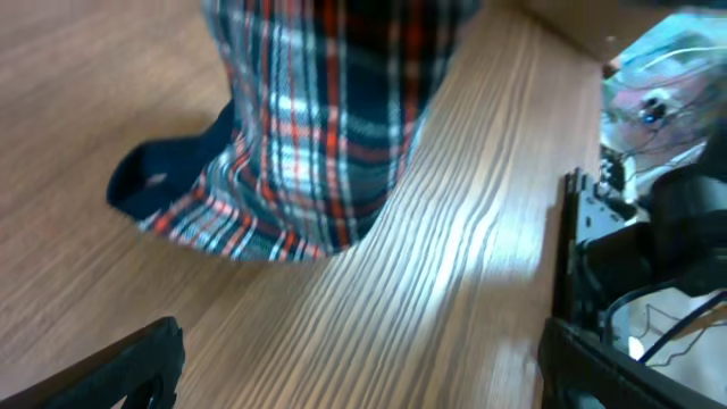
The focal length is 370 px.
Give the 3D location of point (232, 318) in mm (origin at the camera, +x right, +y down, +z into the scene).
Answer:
(-88, 75, 245)

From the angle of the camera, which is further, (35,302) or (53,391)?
(35,302)

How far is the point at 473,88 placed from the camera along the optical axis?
1.602ft

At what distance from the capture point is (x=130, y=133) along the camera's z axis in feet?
0.90

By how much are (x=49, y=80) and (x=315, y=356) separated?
28.1 centimetres

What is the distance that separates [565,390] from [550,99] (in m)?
0.57

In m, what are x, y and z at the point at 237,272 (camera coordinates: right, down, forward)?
(-0.089, 0.047, 0.260)

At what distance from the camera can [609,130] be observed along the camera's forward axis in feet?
7.36

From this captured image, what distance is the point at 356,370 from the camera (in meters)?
0.26

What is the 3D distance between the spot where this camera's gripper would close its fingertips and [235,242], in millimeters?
185

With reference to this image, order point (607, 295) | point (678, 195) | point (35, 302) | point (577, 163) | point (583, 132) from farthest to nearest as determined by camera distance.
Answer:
point (583, 132) > point (577, 163) > point (607, 295) > point (678, 195) > point (35, 302)

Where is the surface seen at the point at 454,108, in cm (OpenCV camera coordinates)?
(11.1, -11.9, 45.2)

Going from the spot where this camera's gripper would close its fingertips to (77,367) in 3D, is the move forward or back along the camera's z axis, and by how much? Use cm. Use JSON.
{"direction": "back", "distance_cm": 2.8}

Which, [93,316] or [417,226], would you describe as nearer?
[93,316]

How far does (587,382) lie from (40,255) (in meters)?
0.28

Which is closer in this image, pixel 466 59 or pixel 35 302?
pixel 35 302

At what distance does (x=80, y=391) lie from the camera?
6.2cm

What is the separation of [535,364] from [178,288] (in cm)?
30.0

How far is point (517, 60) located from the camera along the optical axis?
1.887 ft

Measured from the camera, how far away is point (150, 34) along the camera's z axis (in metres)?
0.32

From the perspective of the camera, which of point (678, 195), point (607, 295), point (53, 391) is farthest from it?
point (607, 295)

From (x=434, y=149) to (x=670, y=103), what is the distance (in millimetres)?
2416

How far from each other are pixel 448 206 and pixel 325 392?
208mm

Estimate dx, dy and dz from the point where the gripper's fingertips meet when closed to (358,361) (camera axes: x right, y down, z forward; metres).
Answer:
(-0.003, 0.079, 0.170)

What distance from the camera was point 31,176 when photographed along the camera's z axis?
237 millimetres

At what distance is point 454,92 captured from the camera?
46.7 centimetres

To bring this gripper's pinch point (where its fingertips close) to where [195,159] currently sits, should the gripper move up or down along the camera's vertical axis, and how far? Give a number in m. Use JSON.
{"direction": "up", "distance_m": 0.068}
